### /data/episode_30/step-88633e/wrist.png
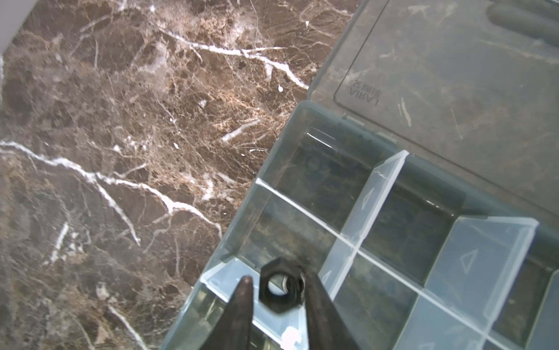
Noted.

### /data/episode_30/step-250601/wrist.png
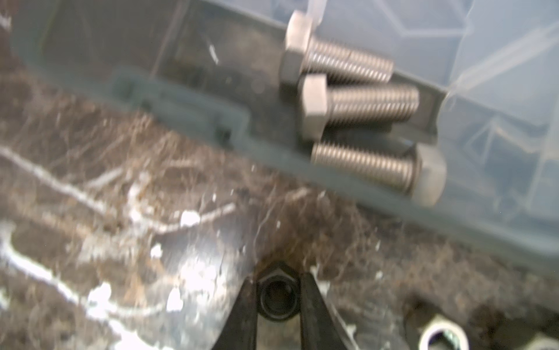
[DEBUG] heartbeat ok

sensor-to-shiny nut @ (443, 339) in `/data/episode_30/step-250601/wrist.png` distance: 0.091 m
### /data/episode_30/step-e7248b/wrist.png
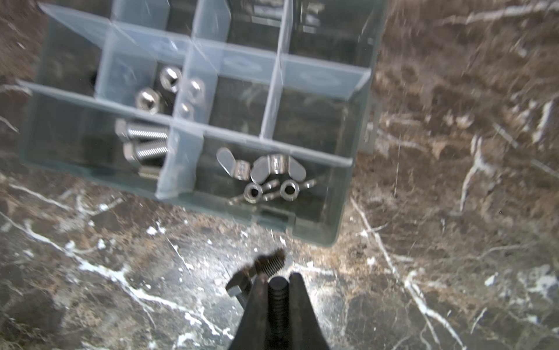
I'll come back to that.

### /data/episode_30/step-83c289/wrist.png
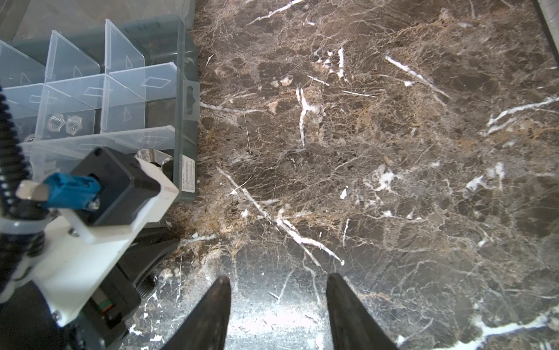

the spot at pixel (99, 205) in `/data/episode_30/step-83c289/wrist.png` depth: 0.109 m
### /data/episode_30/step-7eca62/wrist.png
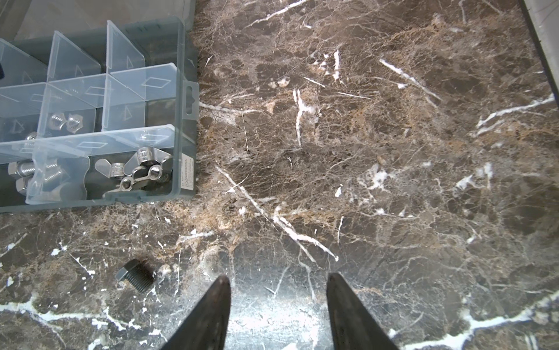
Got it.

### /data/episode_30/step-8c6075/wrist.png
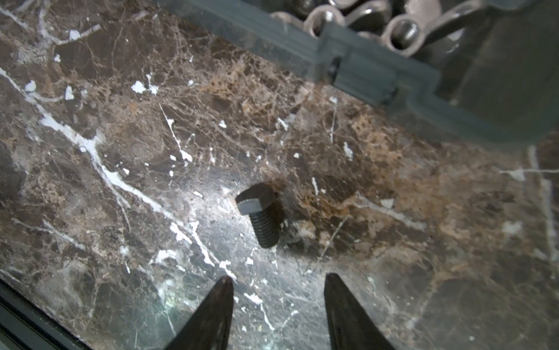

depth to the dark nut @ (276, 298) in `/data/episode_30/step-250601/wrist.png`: 0.092 m
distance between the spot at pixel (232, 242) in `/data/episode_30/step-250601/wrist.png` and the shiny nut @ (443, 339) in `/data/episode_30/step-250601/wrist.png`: 0.108 m
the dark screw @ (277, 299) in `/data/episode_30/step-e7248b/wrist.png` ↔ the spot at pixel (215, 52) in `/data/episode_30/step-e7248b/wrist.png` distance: 0.179 m
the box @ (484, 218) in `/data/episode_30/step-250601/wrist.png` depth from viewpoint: 0.096 m
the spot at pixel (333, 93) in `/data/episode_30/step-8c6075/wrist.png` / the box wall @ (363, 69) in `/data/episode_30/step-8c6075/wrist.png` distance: 0.047 m
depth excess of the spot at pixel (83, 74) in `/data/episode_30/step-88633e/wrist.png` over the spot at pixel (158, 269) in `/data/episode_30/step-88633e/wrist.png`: 0.046 m
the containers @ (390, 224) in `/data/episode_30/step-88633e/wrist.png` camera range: 0.165 m
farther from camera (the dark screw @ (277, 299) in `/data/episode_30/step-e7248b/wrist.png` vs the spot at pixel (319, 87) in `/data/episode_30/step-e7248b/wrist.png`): the spot at pixel (319, 87) in `/data/episode_30/step-e7248b/wrist.png`
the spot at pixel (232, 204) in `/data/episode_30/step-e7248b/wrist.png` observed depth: 0.208 m
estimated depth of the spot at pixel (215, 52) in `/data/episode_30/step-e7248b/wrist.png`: 0.170 m
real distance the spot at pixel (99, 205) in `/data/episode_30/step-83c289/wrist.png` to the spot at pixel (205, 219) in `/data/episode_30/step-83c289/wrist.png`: 0.124 m
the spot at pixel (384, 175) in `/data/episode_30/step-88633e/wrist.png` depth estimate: 0.130 m
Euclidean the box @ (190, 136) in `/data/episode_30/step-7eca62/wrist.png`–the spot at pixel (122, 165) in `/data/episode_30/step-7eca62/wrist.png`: 0.093 m
